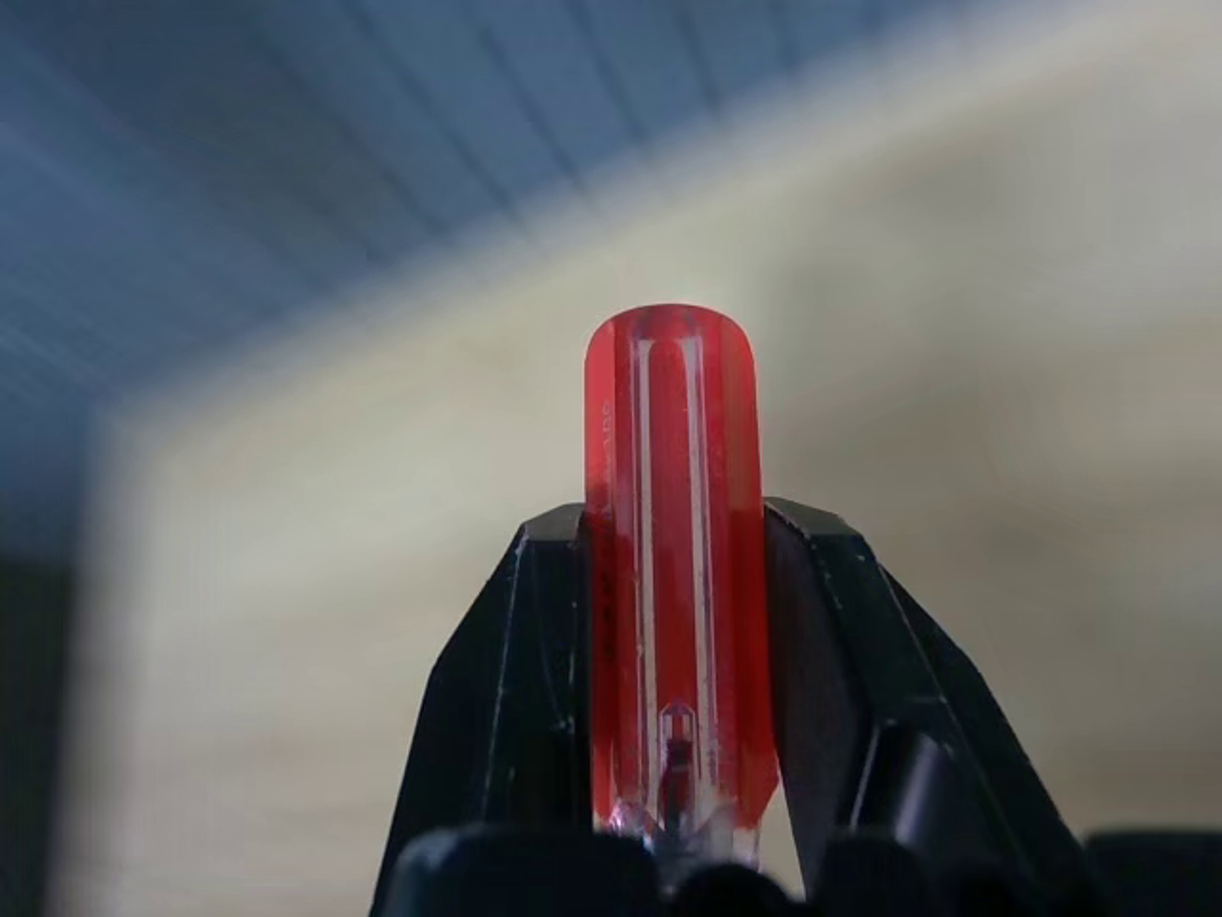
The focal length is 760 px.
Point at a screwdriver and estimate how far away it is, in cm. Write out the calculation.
Position in the image: (669, 574)
Endpoints: (672, 304), (687, 845)
Span in the image = √((687 − 672)² + (845 − 304)²) = 541 px
Actual span ≈ 6.7 cm
Depth = focal length × actual span ÷ span in the image = 760 × 6.7 ÷ 541 = 9.4 cm
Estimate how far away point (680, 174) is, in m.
0.22
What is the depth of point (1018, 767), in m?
0.06
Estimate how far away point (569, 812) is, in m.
0.06
